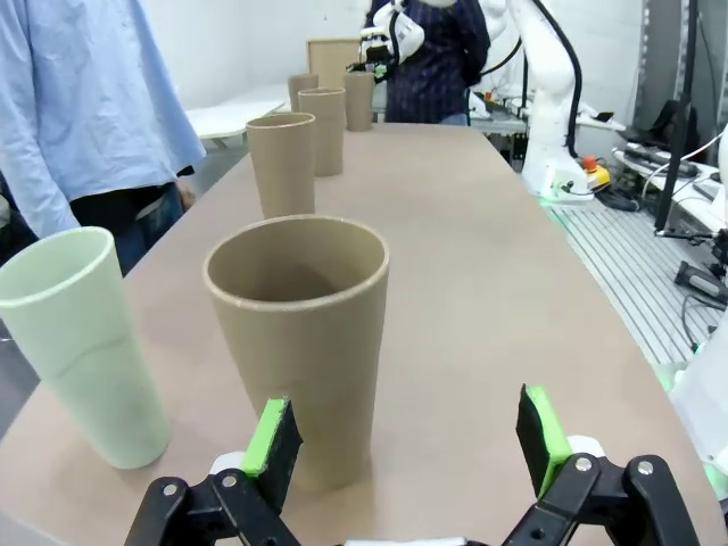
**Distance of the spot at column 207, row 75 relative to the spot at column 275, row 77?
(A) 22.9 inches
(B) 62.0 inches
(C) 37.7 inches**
C

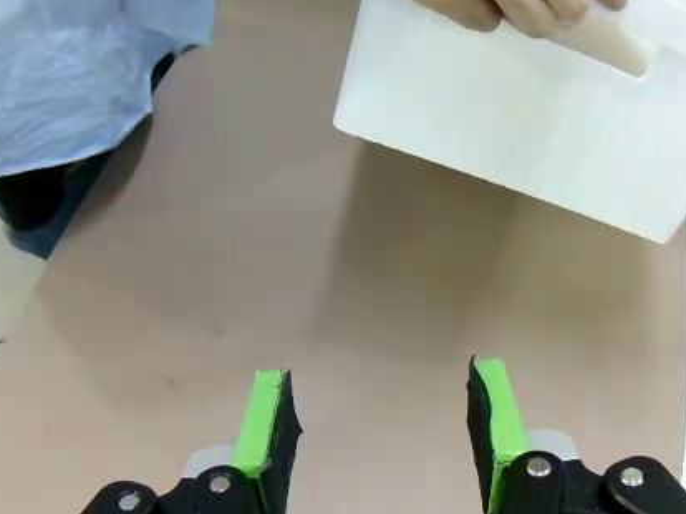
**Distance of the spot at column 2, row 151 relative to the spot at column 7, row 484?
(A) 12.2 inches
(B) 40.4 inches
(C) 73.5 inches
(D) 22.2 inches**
A

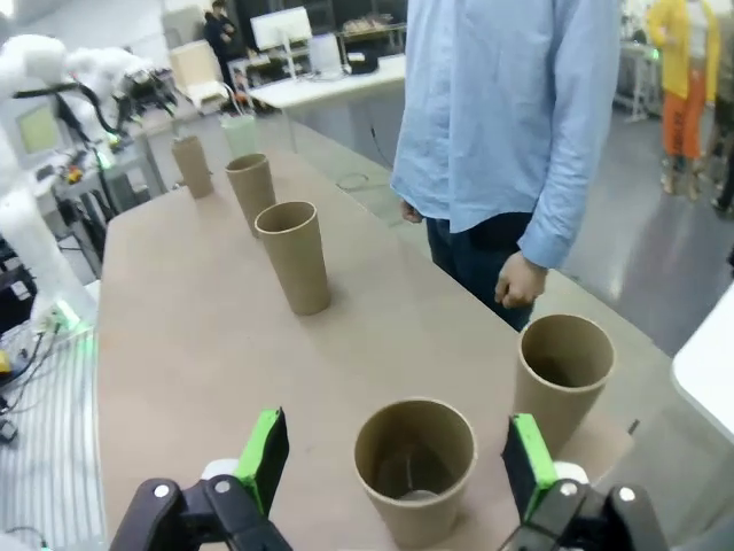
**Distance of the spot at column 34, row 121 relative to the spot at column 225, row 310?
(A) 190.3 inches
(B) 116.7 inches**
B

